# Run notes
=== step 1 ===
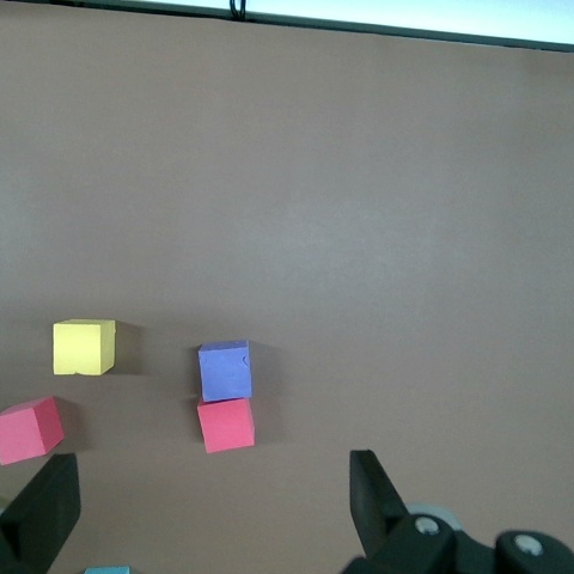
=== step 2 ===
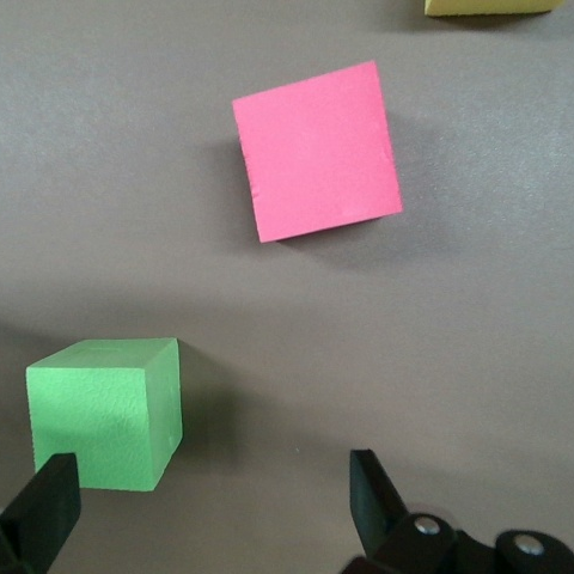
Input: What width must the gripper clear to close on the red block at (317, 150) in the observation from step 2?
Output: around 0.057 m
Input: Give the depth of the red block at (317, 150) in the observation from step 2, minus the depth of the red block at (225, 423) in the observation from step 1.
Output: -0.373 m
